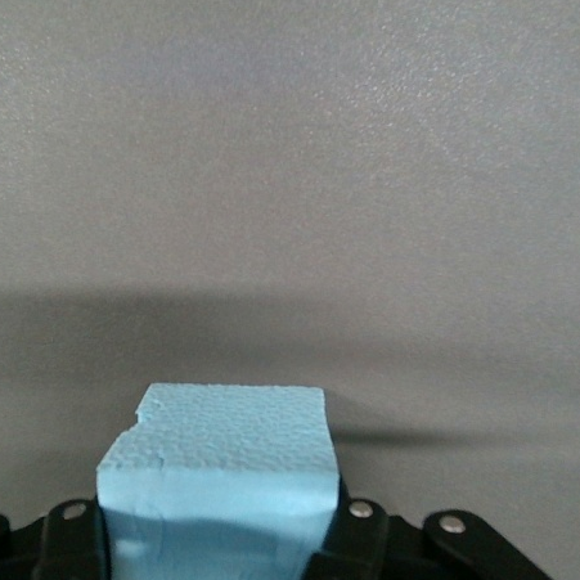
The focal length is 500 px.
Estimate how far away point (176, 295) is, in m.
0.16
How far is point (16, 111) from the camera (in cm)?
15.8
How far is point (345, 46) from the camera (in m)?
0.15
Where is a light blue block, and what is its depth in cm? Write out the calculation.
Location: (219, 488)
Endpoints: (98, 493), (337, 493)
Span in pixels = 337 - 98 = 239 px
Actual span: about 5.4 cm
Depth = focal length * actual span / span in pixels = 500 * 5.4 / 239 = 11.3 cm
